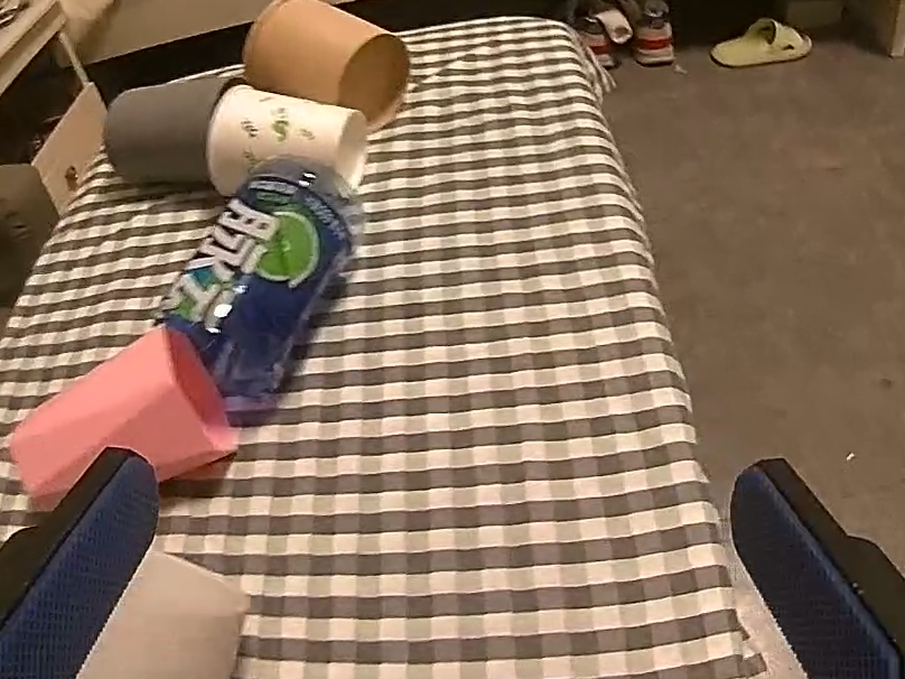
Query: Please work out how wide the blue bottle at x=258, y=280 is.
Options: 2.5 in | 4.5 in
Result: 2.5 in
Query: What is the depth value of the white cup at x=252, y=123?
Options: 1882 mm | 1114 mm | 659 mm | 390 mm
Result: 390 mm
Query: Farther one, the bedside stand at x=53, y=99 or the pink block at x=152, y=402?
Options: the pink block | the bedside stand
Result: the bedside stand
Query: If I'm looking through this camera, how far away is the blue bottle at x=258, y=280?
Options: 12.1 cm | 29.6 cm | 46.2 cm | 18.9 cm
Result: 29.6 cm
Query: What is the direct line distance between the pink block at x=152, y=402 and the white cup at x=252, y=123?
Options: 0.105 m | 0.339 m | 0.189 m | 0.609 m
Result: 0.189 m
